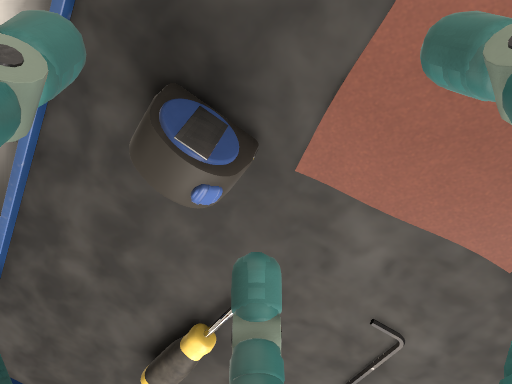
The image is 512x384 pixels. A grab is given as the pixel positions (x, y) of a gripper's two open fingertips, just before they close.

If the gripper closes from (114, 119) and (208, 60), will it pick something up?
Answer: No

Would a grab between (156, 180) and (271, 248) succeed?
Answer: No

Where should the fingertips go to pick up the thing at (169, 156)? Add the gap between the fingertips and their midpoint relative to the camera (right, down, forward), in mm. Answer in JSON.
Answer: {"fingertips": [[135, 109], [241, 187]], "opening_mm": 80, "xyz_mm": [-41, -26, 287]}

